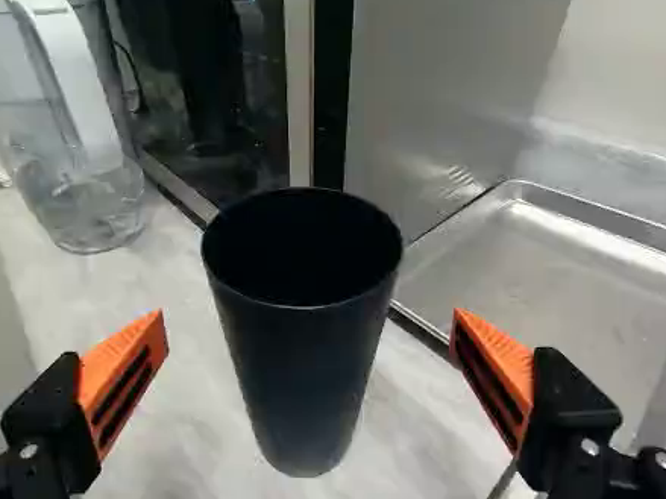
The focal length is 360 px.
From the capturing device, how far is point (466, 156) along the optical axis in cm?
37.8

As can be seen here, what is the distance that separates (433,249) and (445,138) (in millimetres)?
125

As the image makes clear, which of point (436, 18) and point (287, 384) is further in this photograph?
point (436, 18)

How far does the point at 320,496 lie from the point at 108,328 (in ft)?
0.755

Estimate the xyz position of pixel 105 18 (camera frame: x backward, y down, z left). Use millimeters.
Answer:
(-301, -210, 207)

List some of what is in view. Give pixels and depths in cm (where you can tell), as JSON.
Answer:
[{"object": "black cup", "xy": [307, 375], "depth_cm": 15.4}, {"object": "tray", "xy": [549, 299], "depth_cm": 36.5}, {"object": "clear-bodied pitcher", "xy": [56, 117]}, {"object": "counter", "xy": [170, 466], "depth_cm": 23.2}, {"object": "microwave", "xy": [458, 41], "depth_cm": 26.8}]

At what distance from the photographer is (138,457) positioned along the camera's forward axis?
0.771ft

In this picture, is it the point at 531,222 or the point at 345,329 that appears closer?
the point at 345,329

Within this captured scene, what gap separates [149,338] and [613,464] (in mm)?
172

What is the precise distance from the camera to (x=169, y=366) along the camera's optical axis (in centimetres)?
28.8

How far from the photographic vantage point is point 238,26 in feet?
0.697

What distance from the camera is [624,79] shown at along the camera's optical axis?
0.429 metres

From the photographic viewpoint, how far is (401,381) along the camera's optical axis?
0.288m

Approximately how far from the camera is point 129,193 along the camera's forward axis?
387 millimetres

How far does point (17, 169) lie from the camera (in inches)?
12.29

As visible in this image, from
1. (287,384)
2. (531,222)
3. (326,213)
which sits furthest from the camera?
(531,222)

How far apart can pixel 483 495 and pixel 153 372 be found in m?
0.209

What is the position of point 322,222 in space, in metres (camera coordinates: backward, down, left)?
(-0.197, -0.015, 0.006)
